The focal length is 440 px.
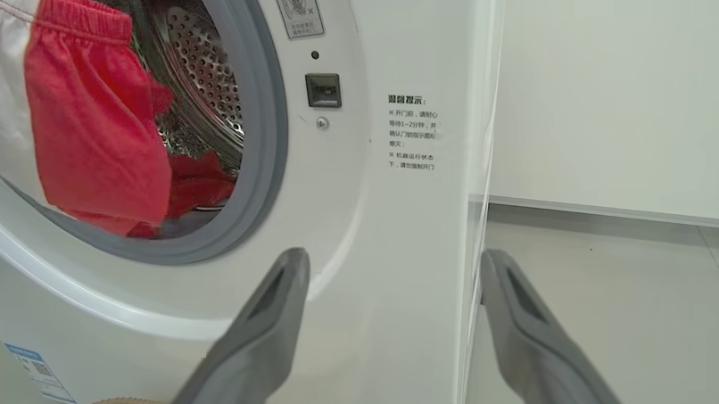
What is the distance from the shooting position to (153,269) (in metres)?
0.409

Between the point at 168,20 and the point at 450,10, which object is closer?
the point at 450,10

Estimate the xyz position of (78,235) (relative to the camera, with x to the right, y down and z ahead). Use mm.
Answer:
(-263, 32, 415)

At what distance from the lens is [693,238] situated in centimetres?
85.4

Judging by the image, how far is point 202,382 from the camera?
67 millimetres

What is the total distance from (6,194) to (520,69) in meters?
0.742

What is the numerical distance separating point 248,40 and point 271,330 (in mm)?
228

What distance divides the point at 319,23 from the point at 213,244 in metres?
0.200

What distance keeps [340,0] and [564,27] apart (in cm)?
61.3

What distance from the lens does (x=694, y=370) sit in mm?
590

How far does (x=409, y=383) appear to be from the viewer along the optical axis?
1.176 ft

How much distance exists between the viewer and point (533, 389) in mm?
71

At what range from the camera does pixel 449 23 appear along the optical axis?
216mm

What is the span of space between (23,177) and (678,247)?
1.018 m

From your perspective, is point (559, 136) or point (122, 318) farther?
point (559, 136)

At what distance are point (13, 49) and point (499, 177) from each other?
0.802 meters

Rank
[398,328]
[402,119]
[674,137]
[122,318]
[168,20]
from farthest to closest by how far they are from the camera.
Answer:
1. [674,137]
2. [168,20]
3. [122,318]
4. [398,328]
5. [402,119]

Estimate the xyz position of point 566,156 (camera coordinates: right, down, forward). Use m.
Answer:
(0.393, -0.086, 0.821)

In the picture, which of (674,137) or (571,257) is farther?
(571,257)

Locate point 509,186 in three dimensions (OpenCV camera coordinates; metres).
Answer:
(0.308, -0.031, 0.891)

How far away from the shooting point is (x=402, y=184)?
10.48 inches

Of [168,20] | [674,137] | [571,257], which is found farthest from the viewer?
[571,257]

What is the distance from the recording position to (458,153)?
0.247 metres
